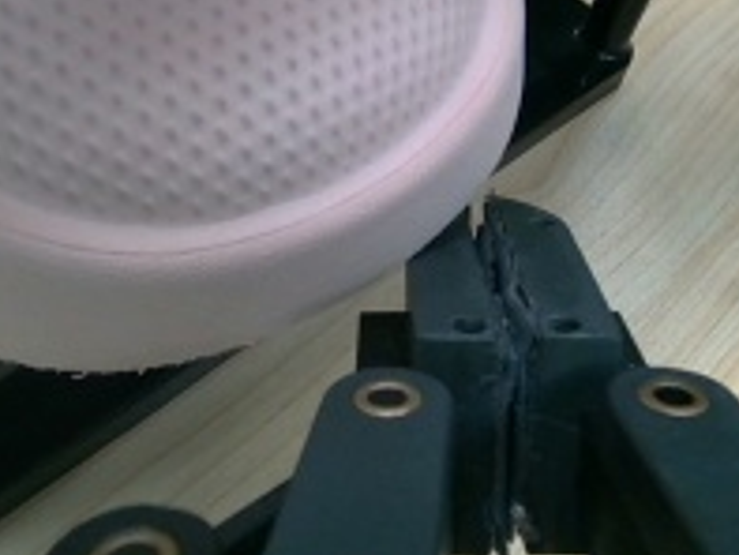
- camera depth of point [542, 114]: 25 cm
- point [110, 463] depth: 19 cm
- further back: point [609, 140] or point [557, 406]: Point [609, 140]
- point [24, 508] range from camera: 19 cm
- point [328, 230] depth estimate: 8 cm
